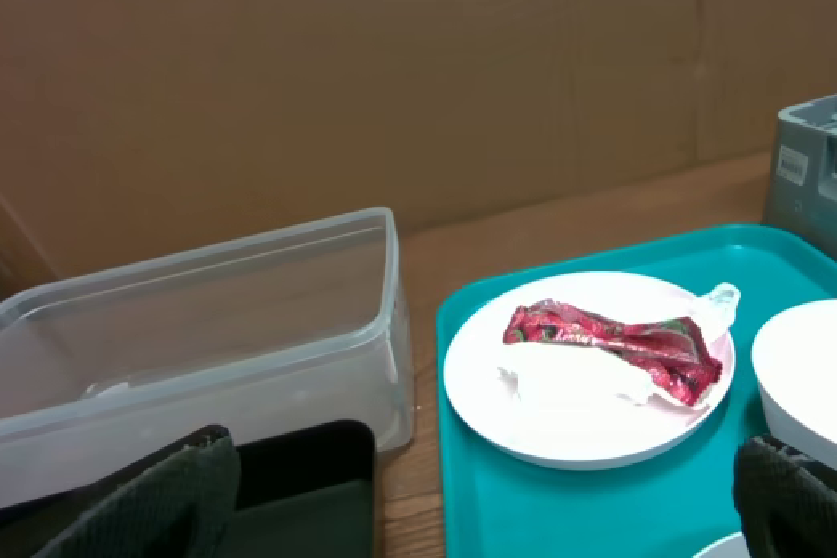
| remaining end effector advance to the plate seen at <610, 435> (cm) | 16 |
| remaining end effector advance to the red wrapper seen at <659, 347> (cm) | 18 |
| remaining end effector advance to the teal tray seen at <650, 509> (cm) | 11 |
| finger alignment to the teal tray (cm; use signs: + is left and up) | [-8, -15] |
| the red wrapper L/R of the jaws | right |
